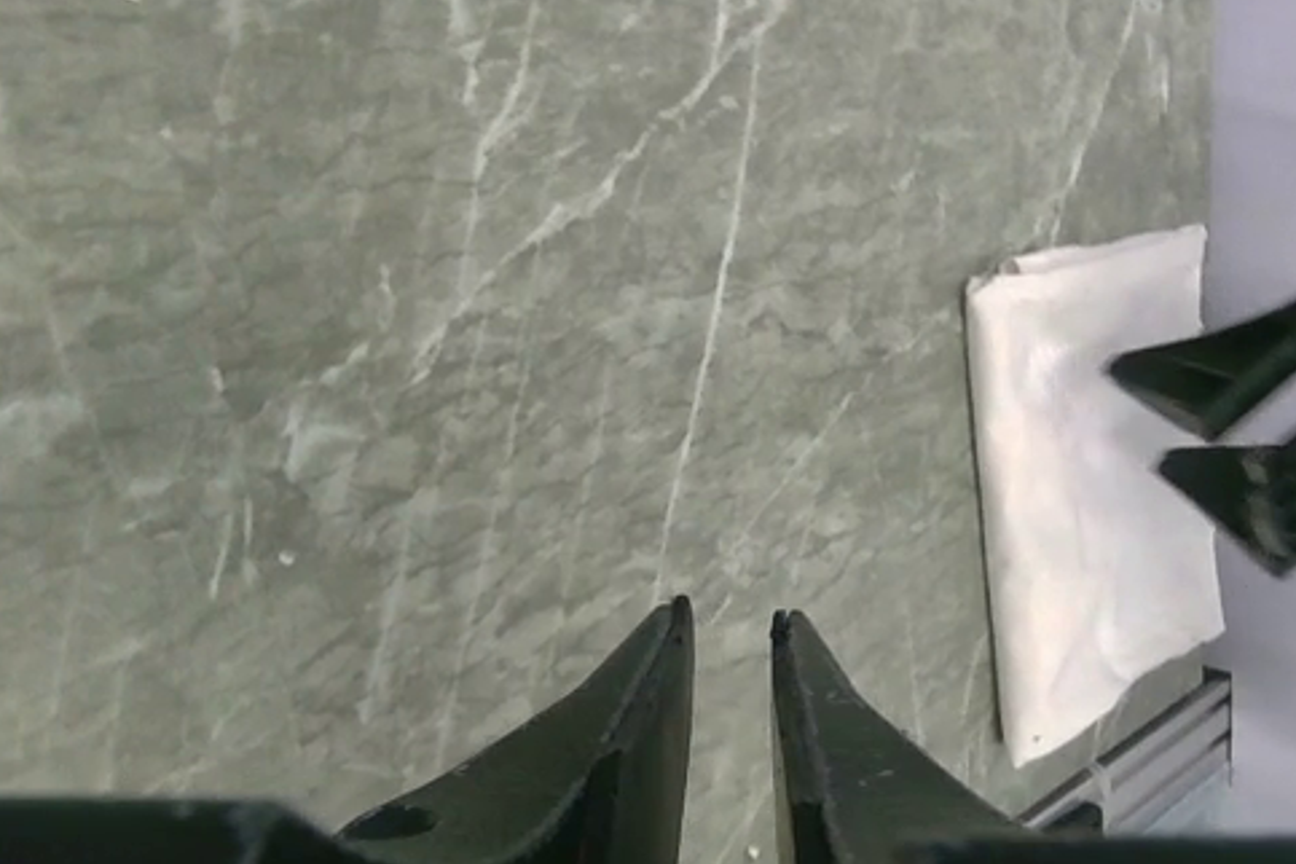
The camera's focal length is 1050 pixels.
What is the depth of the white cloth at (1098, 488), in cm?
59.2
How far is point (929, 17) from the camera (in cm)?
47.2
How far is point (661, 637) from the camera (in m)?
0.130
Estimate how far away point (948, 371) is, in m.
0.512
